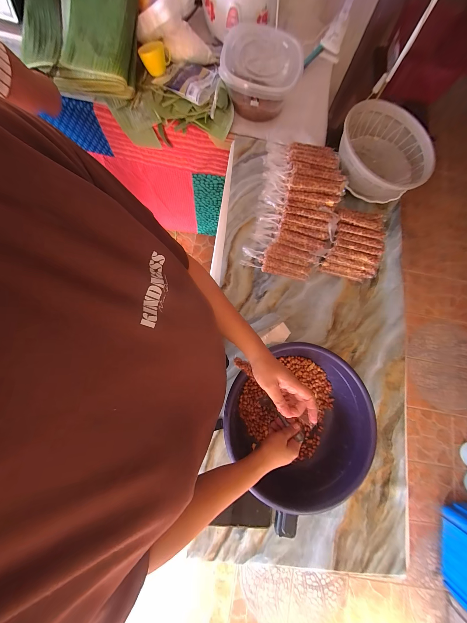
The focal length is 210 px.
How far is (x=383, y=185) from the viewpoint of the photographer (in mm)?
588

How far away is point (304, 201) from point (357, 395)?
511mm

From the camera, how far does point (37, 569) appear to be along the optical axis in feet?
0.382

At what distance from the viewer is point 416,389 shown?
128.5 centimetres

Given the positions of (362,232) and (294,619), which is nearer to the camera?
(362,232)

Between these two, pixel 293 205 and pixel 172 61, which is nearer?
pixel 293 205

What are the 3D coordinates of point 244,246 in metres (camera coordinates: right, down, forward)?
(0.034, -0.195, 0.635)

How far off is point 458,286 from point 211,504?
1874 mm

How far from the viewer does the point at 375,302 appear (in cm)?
64.3

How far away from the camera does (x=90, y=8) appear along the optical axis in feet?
2.152

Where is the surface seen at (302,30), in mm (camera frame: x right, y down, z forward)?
(259, -1046, 795)

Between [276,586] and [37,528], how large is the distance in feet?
5.130

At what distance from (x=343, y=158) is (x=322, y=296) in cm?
39.5

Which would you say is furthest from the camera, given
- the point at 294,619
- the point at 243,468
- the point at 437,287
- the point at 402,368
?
the point at 437,287

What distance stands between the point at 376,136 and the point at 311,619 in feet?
6.795

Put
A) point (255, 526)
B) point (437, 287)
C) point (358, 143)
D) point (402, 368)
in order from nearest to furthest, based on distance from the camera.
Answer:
point (255, 526), point (402, 368), point (358, 143), point (437, 287)

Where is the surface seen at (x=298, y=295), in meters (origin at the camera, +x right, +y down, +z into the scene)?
(0.192, -0.049, 0.636)

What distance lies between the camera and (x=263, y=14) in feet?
2.230

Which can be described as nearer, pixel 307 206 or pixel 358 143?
pixel 307 206

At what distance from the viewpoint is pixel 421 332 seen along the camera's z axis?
1338 millimetres

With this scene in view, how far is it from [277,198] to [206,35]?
719 millimetres

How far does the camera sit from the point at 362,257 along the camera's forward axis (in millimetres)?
589

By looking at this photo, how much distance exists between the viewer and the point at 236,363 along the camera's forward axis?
0.497m
